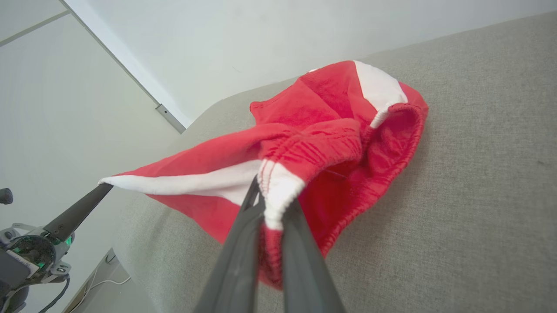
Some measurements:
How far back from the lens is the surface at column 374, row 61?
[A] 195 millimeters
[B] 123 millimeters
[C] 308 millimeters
C
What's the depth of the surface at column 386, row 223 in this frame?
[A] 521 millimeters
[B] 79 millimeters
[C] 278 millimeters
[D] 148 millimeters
D
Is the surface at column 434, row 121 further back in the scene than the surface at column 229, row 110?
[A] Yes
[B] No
B
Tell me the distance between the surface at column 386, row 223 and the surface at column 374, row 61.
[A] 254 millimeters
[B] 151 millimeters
A
